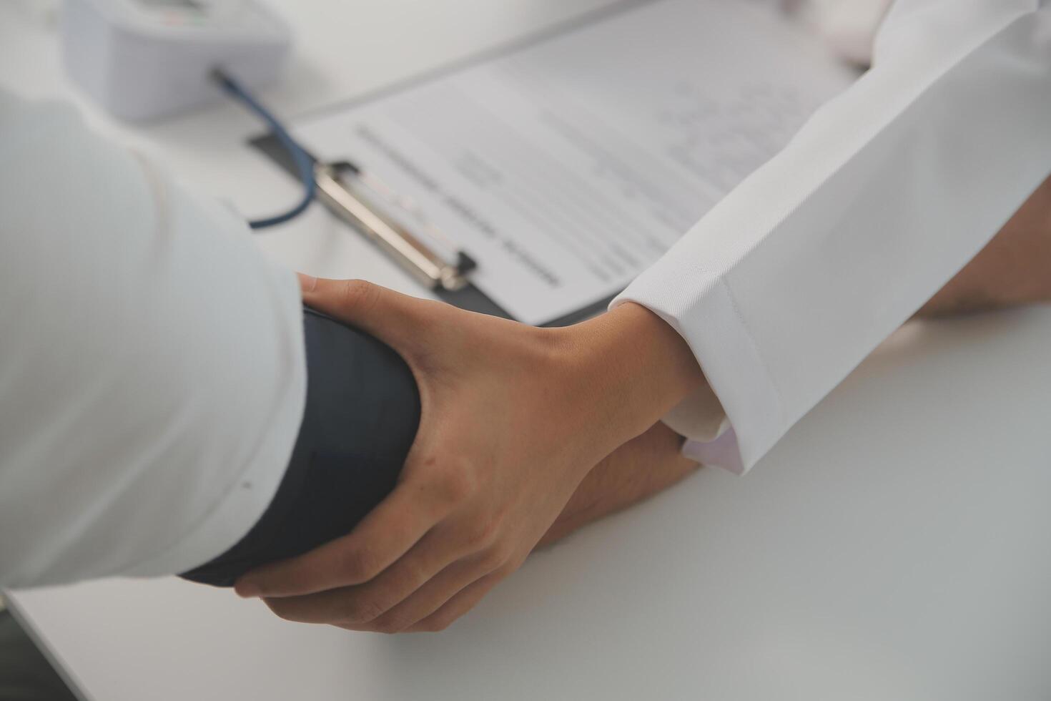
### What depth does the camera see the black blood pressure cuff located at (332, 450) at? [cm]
57.3 centimetres

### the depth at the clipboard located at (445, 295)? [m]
0.796 metres

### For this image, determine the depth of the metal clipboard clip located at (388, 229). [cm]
82.6 centimetres

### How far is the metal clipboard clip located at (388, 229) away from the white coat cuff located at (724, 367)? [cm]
24.1 centimetres

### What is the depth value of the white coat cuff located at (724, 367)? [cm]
66.7 centimetres

